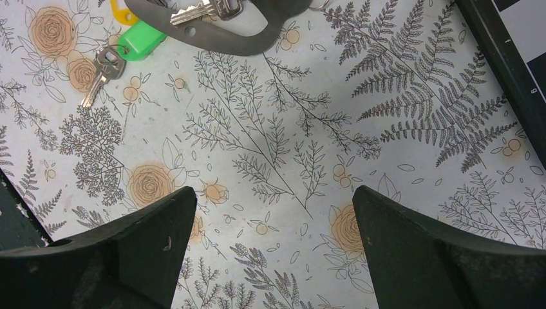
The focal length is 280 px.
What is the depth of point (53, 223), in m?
0.244
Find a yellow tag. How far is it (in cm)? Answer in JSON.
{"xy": [123, 16], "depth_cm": 21.3}
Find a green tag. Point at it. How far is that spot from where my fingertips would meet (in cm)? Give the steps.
Where the fingertips would meet: at (274, 192), depth: about 14.9 cm
Green tag: at (141, 38), depth: about 21.1 cm
Forward = object depth - fingertip depth = 21.1 - 14.9 = 6.2 cm
Right of the fingertips: about -10.2 cm
Down from the fingertips: about -10.9 cm
Straight-line distance = sqrt(forward^2 + right^2 + down^2) = sqrt(6.2^2 + (-10.2)^2 + (-10.9)^2) = 16.2 cm
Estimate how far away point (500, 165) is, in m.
0.200
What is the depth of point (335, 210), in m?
0.217
